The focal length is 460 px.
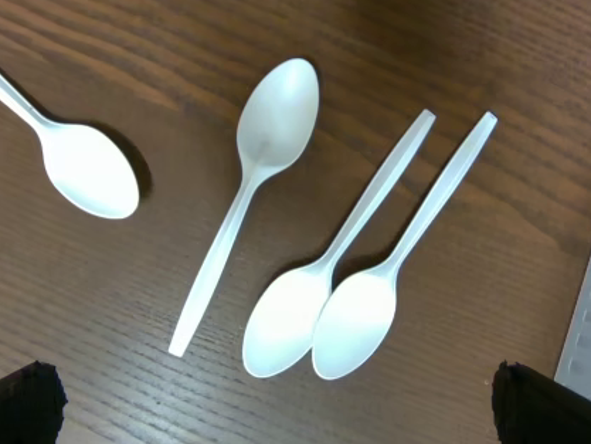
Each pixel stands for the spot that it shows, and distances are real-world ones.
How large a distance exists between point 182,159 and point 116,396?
13.2 centimetres

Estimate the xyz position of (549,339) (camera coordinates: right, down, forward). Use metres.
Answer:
(0.139, 0.065, 0.258)

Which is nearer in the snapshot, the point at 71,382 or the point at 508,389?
the point at 508,389

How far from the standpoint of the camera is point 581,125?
10.31 inches

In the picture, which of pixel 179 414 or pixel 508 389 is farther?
pixel 179 414

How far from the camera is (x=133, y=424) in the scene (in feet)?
0.794

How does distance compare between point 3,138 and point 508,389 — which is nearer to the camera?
point 508,389

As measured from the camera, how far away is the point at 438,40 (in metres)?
0.257

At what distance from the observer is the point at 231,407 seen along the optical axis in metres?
0.246

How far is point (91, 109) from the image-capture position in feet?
0.797

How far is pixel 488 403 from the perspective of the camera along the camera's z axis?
10.06 inches

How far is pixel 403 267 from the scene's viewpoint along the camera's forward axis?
0.254 meters

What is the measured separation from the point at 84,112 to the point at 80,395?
0.152 m

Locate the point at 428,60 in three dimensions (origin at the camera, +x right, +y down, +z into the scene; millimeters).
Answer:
(73, -89, 256)

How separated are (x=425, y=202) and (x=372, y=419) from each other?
12.1 centimetres

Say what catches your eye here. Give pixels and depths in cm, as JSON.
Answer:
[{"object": "loose spoons", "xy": [284, 324], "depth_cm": 23.6}]

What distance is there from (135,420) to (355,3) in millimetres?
256

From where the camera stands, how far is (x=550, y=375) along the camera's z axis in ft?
0.848
